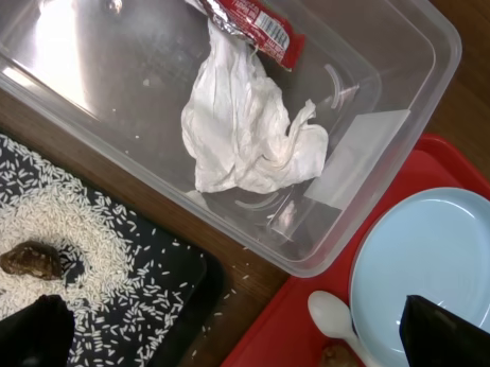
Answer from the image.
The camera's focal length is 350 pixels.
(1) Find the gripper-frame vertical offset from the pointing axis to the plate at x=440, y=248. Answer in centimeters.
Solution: 12.7 cm down
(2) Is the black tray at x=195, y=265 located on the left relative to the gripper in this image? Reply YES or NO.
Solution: YES
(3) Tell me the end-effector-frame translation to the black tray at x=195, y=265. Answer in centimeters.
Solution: 3.5 cm to the left, 11.5 cm down, 16.7 cm forward
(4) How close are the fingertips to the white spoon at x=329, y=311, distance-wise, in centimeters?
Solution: 24.9 cm
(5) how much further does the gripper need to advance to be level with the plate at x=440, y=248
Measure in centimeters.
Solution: 20.9 cm
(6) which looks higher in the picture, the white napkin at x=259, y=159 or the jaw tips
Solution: the white napkin at x=259, y=159
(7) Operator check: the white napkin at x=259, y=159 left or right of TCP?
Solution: right
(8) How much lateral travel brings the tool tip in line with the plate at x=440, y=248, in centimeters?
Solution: 20.2 cm to the right
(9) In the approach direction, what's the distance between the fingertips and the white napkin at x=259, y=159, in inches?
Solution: 7.3 in
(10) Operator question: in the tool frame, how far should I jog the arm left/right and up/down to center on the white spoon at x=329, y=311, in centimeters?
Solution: 8.6 cm to the right, 16.6 cm down
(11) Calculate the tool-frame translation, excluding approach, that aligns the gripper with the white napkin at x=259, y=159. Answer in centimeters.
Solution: 1.8 cm to the right, 2.5 cm down
